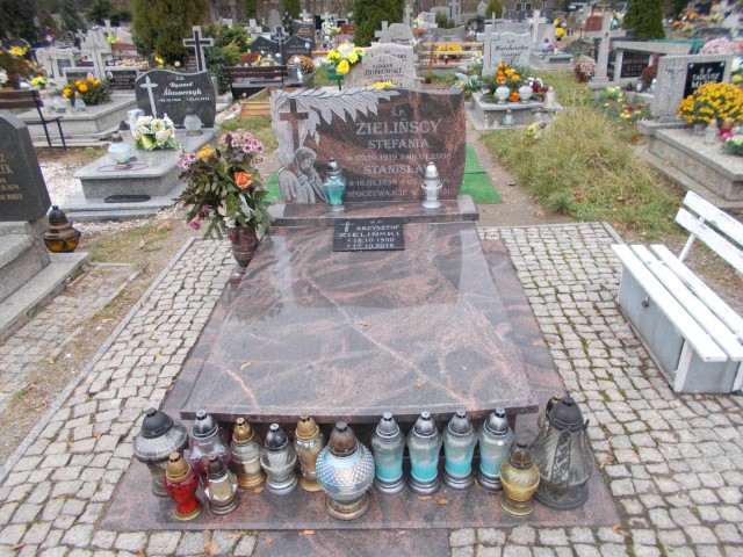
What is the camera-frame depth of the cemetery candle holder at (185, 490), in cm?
177.1
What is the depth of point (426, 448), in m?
1.80
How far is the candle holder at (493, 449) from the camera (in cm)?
180.9
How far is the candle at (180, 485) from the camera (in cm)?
177.1
